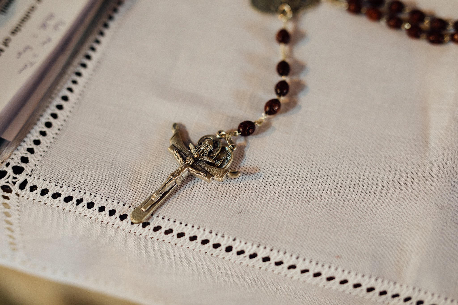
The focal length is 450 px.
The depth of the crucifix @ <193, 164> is 16 centimetres.
